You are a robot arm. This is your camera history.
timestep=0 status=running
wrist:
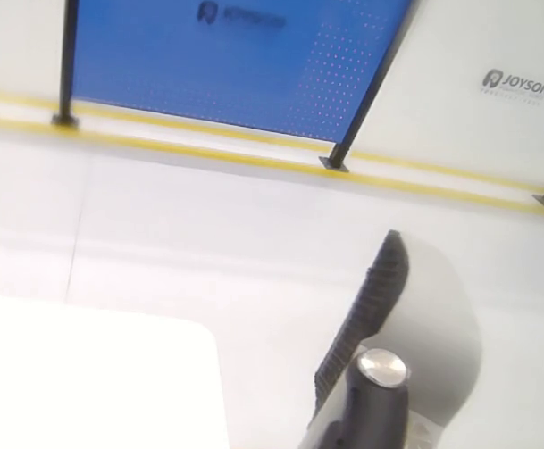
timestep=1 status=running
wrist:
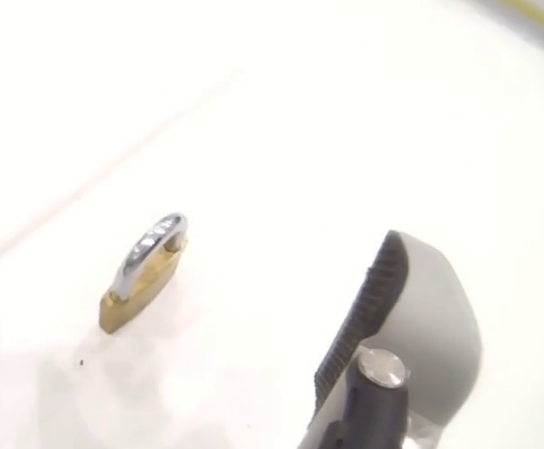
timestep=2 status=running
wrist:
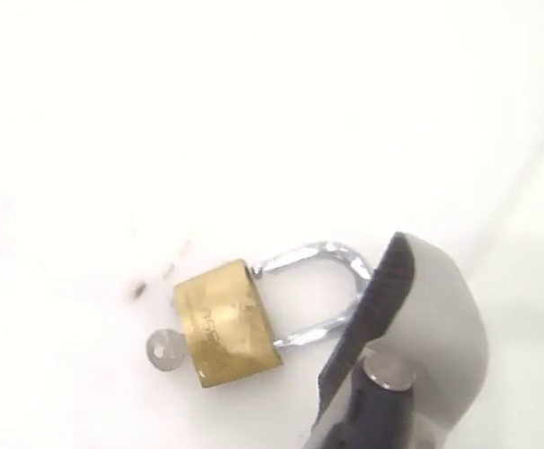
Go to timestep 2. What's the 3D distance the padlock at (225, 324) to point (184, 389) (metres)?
0.04 metres
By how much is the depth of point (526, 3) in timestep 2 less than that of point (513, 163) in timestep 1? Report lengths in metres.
0.15 metres
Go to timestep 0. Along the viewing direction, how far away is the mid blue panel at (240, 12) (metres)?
2.01 metres
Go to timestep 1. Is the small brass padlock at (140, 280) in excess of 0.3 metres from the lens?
no
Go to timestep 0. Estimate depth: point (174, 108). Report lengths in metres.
2.20 metres
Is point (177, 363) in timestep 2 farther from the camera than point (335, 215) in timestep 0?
no
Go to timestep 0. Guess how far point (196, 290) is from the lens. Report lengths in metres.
1.44 metres
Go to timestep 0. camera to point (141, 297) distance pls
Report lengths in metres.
1.33 metres
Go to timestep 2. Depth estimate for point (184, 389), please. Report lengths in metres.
0.19 metres
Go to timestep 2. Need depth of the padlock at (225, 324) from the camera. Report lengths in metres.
0.18 metres
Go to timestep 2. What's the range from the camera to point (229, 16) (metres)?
0.24 metres
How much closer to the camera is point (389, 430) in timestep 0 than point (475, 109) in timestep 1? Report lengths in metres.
0.28 metres
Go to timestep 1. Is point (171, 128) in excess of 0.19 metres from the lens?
yes
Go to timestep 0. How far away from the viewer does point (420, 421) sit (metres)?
0.10 metres
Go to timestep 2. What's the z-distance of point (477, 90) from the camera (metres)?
0.19 metres
